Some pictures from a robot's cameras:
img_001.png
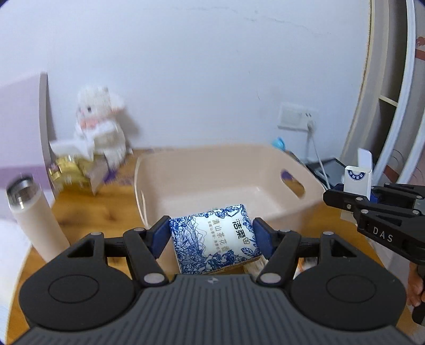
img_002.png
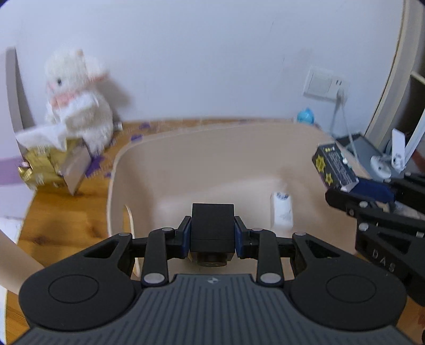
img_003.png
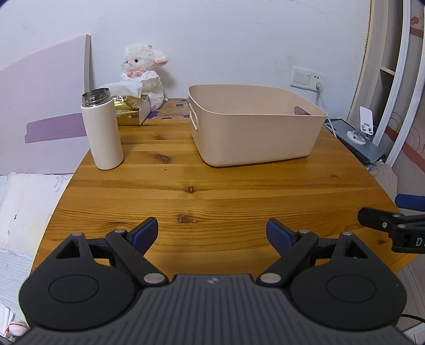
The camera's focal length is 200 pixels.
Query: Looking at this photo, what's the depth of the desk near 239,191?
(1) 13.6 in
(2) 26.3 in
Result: (1)
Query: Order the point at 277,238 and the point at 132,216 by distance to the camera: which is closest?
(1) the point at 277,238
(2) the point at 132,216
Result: (1)
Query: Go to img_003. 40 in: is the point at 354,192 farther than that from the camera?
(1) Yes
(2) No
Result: (2)
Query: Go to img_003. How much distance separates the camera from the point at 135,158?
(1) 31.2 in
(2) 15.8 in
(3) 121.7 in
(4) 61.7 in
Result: (2)
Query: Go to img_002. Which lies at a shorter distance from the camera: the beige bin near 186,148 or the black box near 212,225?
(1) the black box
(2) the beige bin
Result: (1)
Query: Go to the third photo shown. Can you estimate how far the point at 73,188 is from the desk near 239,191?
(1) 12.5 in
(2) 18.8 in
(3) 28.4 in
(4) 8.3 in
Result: (1)
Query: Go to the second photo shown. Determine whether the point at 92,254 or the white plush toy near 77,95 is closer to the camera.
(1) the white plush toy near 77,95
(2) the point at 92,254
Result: (2)
